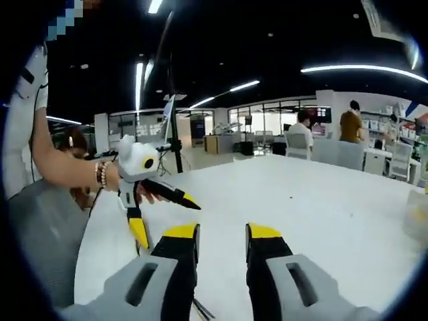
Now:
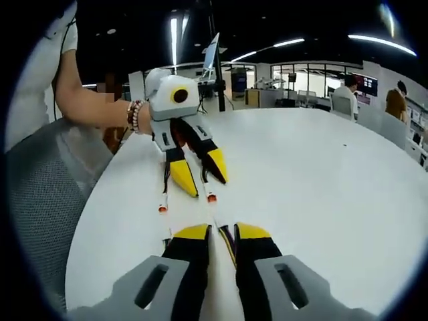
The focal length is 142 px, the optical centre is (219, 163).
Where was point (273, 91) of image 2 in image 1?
[231, 135]
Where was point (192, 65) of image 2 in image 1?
[153, 111]
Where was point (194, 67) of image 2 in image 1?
[155, 113]
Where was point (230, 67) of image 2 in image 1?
[189, 113]
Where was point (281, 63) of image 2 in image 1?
[238, 106]
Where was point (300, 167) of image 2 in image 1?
[243, 234]
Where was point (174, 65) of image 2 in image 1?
[136, 111]
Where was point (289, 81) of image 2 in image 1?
[246, 124]
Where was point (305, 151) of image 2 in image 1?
[250, 215]
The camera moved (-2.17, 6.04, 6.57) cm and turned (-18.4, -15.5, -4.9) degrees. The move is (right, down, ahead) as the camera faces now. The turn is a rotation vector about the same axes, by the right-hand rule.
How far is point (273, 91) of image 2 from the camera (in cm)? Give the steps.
Match in image 1: (231, 135)
Lens distortion: too large to triangulate
Depth by eye ≈ 458.6 cm
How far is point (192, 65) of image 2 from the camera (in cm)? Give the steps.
Match in image 1: (153, 111)
Lens distortion: too large to triangulate
Depth by eye ≈ 538.6 cm
